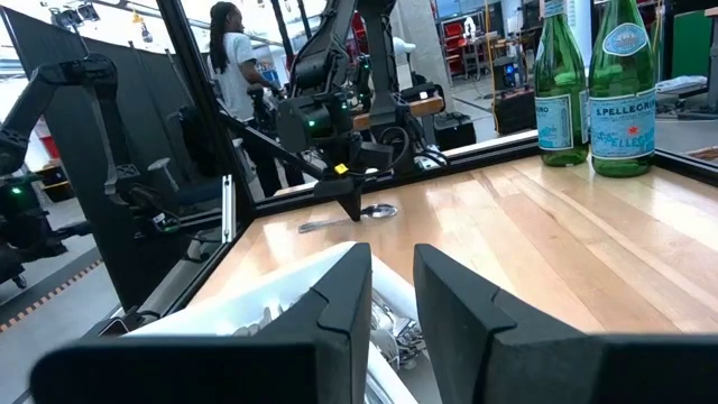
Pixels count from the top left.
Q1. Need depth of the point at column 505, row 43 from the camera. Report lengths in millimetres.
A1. Around 4556 mm.

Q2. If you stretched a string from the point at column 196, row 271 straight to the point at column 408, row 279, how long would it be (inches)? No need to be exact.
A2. Close to 15 in.

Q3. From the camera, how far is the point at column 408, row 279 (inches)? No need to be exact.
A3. It's 17 in away.

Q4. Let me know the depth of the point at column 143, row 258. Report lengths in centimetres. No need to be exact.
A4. About 220 cm from the camera.

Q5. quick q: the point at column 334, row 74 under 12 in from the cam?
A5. Nope.

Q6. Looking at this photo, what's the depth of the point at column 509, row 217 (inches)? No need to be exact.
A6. 20 in or so.

